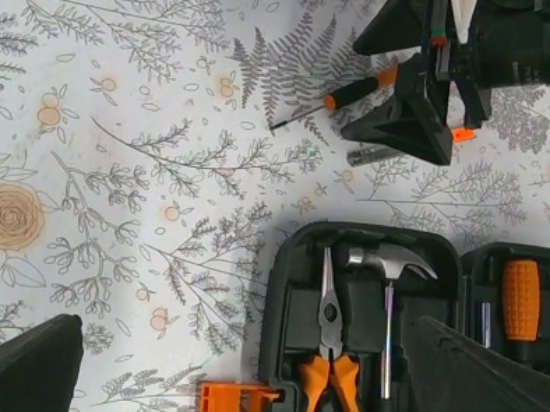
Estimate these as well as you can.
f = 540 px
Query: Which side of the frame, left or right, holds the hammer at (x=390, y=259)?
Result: Right.
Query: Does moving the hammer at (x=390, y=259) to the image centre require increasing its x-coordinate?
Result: No.
